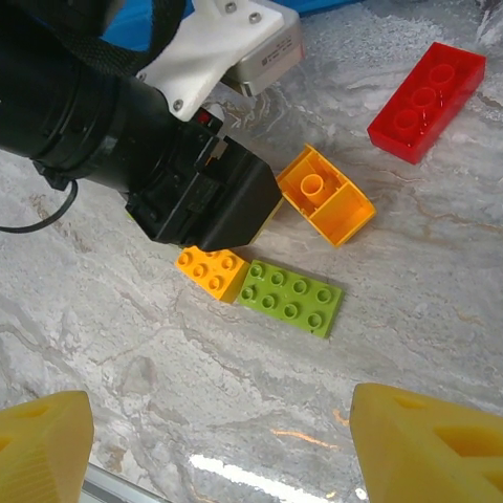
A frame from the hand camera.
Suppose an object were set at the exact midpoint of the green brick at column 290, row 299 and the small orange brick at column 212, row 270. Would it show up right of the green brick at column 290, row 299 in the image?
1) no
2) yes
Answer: 1
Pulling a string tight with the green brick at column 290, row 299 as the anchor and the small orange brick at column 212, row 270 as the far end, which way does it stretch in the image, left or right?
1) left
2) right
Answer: 1
